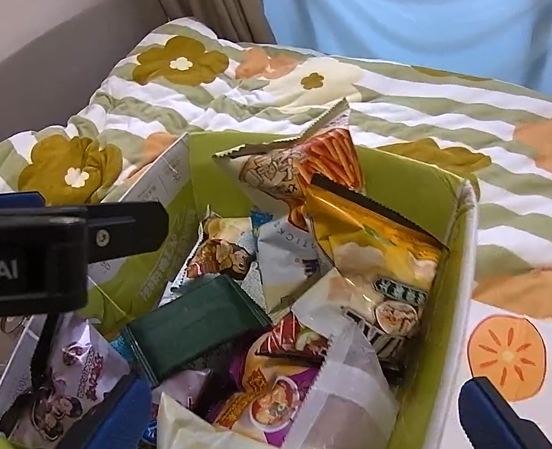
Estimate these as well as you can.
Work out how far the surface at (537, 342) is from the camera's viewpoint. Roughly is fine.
~10 inches
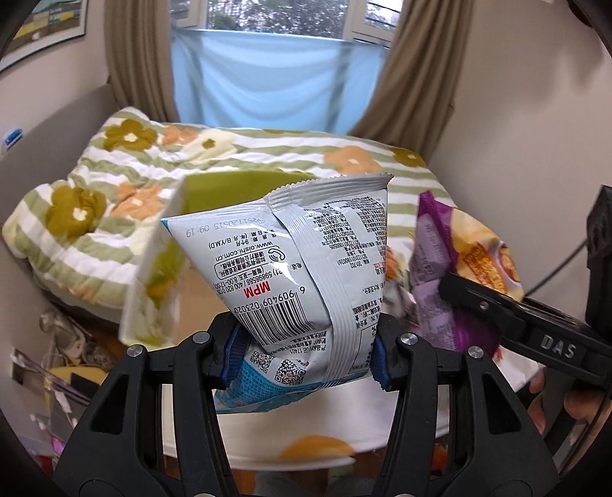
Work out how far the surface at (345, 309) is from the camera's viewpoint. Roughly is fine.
~3 inches
